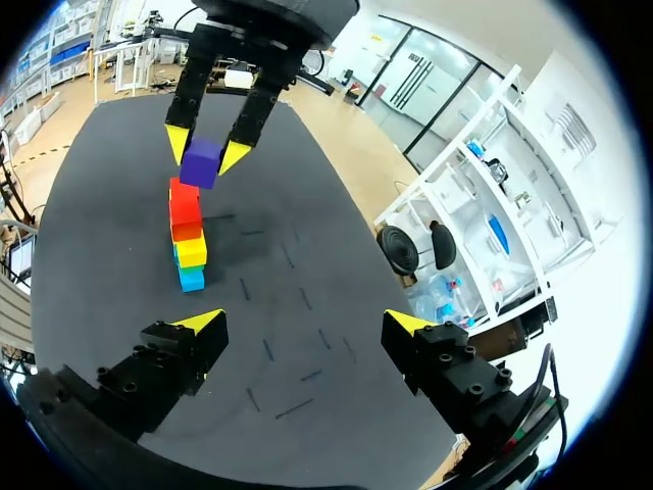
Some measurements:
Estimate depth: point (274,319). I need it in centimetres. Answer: ~27.8 centimetres
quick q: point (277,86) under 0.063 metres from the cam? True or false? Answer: false
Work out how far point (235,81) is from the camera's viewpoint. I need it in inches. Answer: ~69.0 inches
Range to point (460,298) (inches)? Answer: ~43.6 inches
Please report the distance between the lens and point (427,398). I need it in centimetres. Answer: ~29.1 centimetres
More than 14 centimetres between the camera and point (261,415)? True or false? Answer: true
